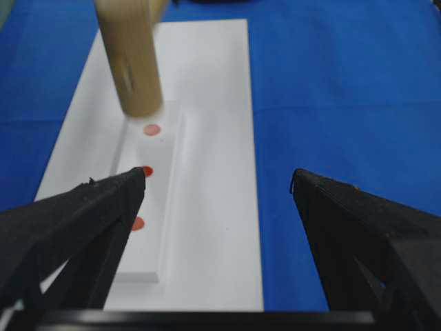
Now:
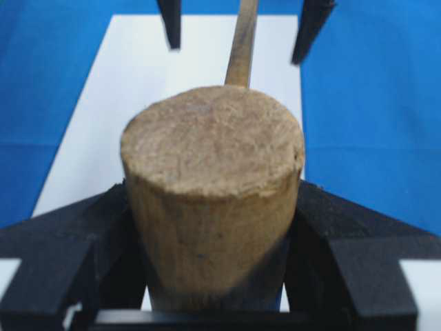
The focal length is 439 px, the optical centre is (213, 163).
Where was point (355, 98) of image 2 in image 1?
[292, 74]
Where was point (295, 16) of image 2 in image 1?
[244, 19]
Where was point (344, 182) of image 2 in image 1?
[283, 130]
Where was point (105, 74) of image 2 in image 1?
[96, 68]
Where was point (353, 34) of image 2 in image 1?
[290, 31]
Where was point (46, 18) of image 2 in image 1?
[45, 31]
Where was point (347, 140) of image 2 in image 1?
[285, 103]
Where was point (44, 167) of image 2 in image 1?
[53, 134]
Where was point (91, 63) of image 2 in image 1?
[85, 62]
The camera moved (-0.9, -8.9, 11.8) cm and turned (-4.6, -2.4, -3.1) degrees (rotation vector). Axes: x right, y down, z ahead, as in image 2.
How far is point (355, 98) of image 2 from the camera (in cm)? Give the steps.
In image 1: (292, 74)
Lens distortion: small
Corrected for the turn = (292, 74) rotated by (4.6, 2.4, 3.1) degrees = (319, 41)
Shift in y = 41 − 98 = -57 px
Pixels from centre = 41 − 163 = -122 px
Depth = (focal length × move down − pixels from centre × move ahead) / shift = (439 × (-8.9) − (-122) × 11.8) / (-57) = (-3907.1 − (-1439.6)) / (-57) = -2467.5 / (-57) = 43.3 cm
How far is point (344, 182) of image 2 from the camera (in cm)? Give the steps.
In image 1: (283, 130)
Lens distortion: small
Corrected for the turn = (283, 130) rotated by (4.6, 2.4, 3.1) degrees = (305, 98)
Shift in y = 98 − 182 = -84 px
Pixels from centre = 98 − 163 = -65 px
Depth = (focal length × move down − pixels from centre × move ahead) / shift = (439 × (-8.9) − (-65) × 11.8) / (-84) = (-3907.1 − (-767)) / (-84) = -3140.1 / (-84) = 37.4 cm
